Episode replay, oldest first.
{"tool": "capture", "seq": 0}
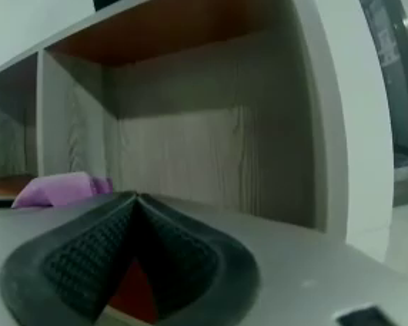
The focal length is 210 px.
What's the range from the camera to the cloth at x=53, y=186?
Roughly 6 inches.

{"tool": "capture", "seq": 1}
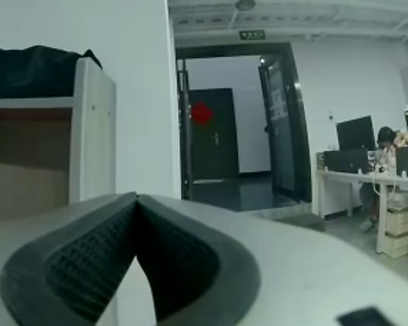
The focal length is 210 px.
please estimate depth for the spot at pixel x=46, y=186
Roughly 12 inches.

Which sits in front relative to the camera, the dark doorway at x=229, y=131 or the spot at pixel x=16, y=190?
The spot at pixel x=16, y=190.

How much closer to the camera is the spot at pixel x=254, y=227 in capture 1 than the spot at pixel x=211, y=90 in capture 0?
7 inches.

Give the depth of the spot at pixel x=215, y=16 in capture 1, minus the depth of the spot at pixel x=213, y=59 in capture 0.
82 inches.

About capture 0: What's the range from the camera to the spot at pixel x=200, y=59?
Roughly 10 inches.

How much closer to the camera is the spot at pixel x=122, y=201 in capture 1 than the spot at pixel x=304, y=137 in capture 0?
5 inches.

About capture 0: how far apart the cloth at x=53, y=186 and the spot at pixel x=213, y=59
Roughly 9 inches.

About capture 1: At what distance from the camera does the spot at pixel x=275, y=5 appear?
Roughly 92 inches.

